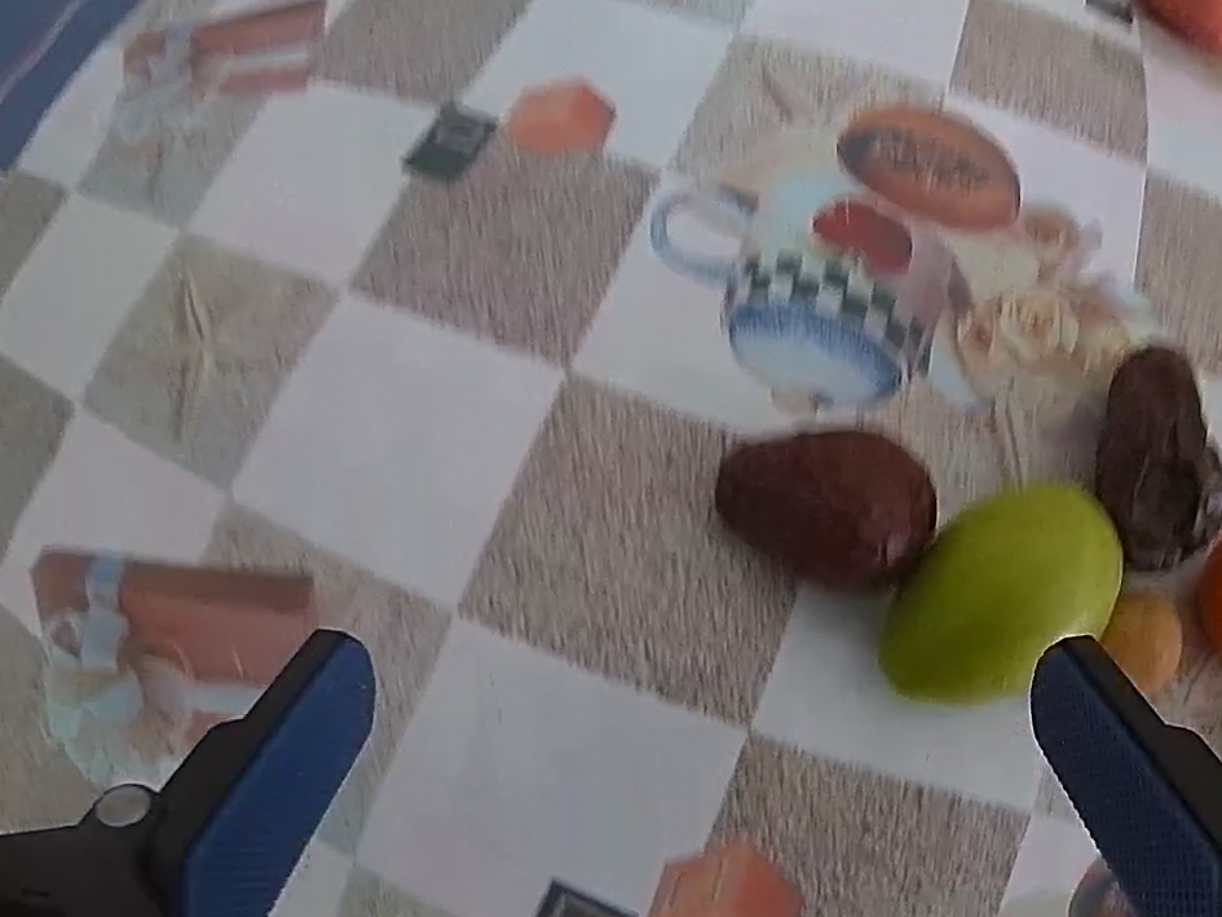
Operator: Would a person facing the camera see the green fruit at (1023, 569) to the right of the dark brown fruit at (837, 506)?
Robot: no
Operator: From the viewpoint of someone facing the lens, which side is the dark brown fruit at (837, 506) on when compared to the green fruit at (1023, 569), left or right?
Robot: right
